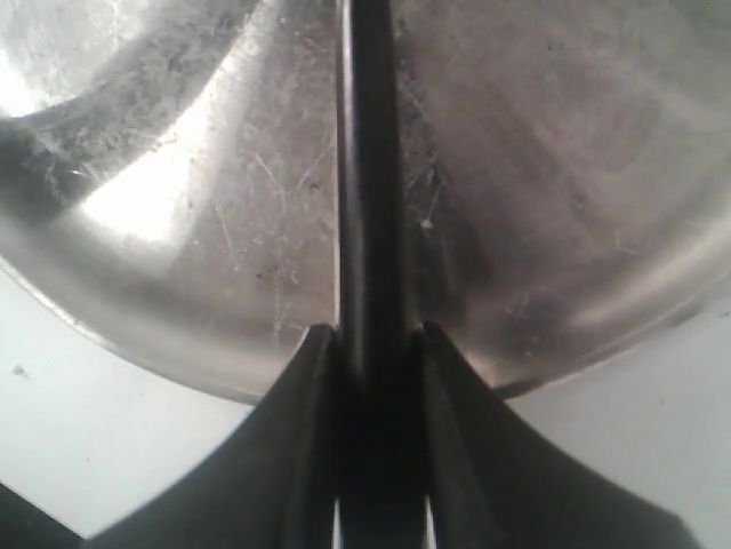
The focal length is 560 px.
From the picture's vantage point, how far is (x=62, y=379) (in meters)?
0.175

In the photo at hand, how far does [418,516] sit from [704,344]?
0.275ft

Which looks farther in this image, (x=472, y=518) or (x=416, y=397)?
(x=416, y=397)

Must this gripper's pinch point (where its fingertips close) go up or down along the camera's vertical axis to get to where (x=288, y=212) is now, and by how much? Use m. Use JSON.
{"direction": "up", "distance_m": 0.043}

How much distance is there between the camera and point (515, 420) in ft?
0.290

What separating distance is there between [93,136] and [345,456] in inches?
4.22

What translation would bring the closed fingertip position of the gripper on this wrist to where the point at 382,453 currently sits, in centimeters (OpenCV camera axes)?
(0.2, 0.2, -2.2)

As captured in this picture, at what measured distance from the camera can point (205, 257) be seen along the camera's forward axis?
0.482 feet

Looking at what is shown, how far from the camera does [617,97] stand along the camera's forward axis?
127 millimetres

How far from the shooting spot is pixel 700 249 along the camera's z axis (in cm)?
12.8

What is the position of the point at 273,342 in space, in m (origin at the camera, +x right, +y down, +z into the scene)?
(-0.023, 0.024, 0.145)

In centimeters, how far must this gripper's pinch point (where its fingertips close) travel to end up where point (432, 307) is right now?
3.0

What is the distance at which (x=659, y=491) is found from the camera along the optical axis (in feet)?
0.459

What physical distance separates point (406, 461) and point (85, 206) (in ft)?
0.354

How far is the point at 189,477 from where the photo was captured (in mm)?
75

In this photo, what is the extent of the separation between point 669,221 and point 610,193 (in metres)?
0.014

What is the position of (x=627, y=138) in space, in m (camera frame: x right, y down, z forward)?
(0.059, -0.025, 0.128)

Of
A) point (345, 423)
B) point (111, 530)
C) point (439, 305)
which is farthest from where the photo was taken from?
point (439, 305)

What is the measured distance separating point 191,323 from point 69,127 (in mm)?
61

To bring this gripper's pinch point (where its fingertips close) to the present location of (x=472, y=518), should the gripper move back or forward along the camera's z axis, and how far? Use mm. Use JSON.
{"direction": "back", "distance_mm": 45}

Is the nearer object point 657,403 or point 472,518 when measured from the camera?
point 472,518

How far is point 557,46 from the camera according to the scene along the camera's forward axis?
0.413 ft

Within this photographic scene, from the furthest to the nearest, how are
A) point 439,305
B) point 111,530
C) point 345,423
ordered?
point 439,305
point 345,423
point 111,530

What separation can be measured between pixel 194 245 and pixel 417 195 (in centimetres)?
5.9

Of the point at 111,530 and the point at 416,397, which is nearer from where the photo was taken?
the point at 111,530

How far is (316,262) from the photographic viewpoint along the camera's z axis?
14.1 centimetres

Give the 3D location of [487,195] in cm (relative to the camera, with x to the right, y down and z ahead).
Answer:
(2.9, -1.3, 13.3)
